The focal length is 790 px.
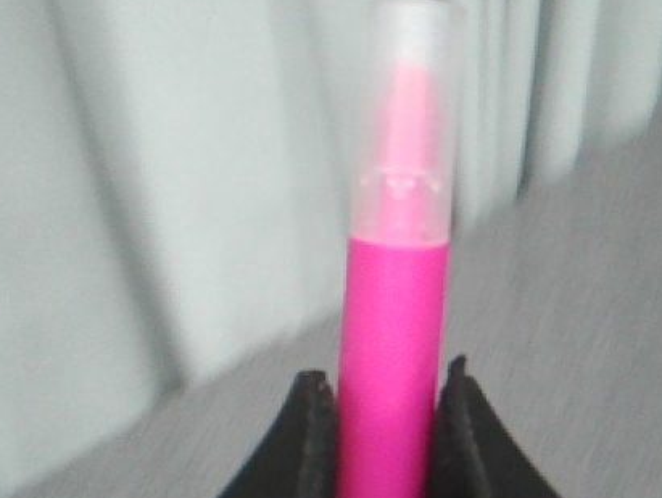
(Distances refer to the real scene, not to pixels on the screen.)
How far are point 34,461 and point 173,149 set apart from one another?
0.184 m

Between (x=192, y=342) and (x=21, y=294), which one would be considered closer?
(x=21, y=294)

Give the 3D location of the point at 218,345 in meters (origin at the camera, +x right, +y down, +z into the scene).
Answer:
(-0.070, 0.060, 0.507)

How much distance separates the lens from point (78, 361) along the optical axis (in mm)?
440

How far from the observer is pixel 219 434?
0.457 meters

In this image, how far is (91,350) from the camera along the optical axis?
44.4 cm

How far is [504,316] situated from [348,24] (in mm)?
214

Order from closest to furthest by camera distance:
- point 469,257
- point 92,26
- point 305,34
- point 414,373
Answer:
point 414,373, point 92,26, point 305,34, point 469,257

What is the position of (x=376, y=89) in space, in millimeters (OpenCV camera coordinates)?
(6, -23, 112)

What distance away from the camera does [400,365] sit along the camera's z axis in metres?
0.104

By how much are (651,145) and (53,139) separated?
20.44 inches

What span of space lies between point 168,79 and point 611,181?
400 millimetres

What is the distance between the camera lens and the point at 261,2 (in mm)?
397

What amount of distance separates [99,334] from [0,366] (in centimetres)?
5.2

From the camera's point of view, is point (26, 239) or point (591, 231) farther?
point (591, 231)

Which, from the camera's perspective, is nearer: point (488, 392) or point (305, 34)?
point (305, 34)

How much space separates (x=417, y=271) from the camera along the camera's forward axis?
4.16 inches

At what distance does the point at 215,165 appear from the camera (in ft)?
1.430

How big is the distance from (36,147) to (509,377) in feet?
0.953

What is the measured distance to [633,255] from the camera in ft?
1.854

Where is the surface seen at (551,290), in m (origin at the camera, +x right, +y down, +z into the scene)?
(0.151, 0.029, 0.538)

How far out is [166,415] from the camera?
47.2 cm

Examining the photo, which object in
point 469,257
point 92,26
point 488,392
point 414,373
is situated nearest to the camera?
point 414,373
